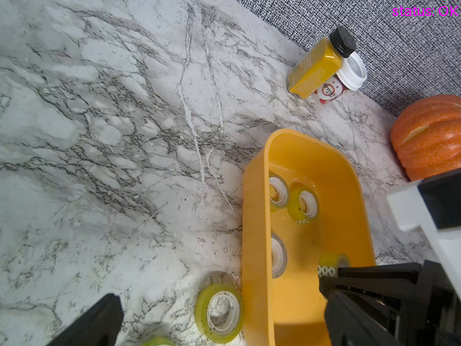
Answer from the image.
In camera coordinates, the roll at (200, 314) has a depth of 0.193 m.
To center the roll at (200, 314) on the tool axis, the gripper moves 0.018 m left and 0.099 m down.
